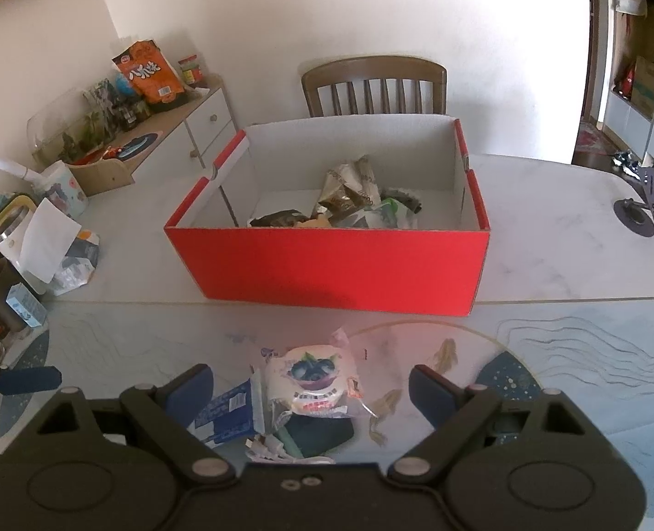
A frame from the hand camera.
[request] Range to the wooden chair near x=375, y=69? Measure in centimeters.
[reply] 94.5 centimetres.
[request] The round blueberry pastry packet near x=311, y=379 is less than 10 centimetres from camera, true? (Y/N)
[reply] N.
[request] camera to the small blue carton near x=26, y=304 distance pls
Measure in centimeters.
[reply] 36.2 centimetres.
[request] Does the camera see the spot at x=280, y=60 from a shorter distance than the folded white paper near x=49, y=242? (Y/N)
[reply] N.
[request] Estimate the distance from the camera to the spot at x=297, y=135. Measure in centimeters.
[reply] 42.1 centimetres.
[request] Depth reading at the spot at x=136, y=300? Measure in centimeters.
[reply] 39.1 centimetres.
